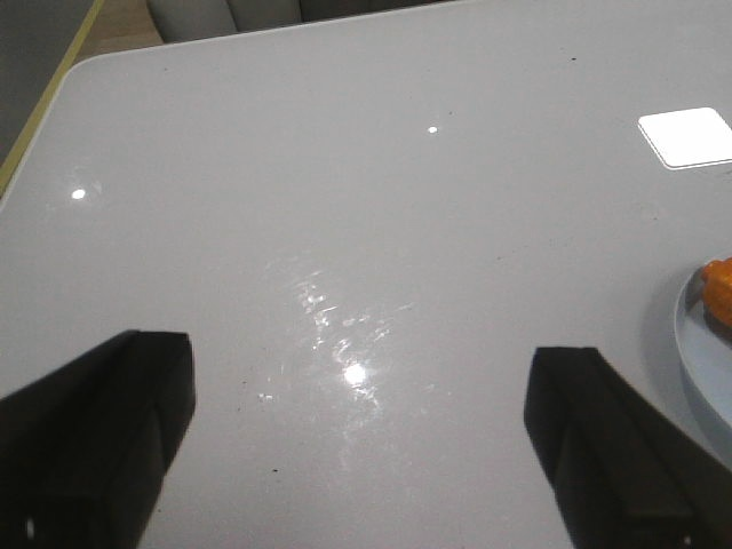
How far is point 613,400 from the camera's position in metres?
0.089

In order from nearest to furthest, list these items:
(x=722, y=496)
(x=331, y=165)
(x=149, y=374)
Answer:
(x=722, y=496)
(x=149, y=374)
(x=331, y=165)

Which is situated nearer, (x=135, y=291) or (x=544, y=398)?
(x=544, y=398)

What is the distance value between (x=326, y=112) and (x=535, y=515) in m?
0.441

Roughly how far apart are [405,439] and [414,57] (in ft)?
1.517

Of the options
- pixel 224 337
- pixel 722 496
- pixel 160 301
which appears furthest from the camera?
pixel 160 301

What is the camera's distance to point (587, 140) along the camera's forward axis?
0.534 meters

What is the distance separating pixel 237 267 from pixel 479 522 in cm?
27.3

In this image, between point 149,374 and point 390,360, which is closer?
point 149,374

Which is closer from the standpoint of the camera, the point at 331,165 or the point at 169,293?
the point at 169,293

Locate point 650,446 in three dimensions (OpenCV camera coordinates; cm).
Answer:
(4.0, 2.8, 8.0)

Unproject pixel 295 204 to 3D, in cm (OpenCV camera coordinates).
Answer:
(-6.6, -4.2, 52.2)

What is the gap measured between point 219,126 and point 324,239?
0.222 metres

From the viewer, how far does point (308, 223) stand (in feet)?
1.650

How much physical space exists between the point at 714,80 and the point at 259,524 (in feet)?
1.908

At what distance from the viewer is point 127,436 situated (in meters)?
0.078

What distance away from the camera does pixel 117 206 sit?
0.549m

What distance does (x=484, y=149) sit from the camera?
0.542m

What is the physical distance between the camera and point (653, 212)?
46.5 centimetres

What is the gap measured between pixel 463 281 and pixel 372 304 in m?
0.074

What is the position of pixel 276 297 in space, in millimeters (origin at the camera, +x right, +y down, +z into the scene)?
(-73, 39, 452)

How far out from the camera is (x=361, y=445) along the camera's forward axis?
0.364 meters

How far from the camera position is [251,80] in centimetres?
67.4
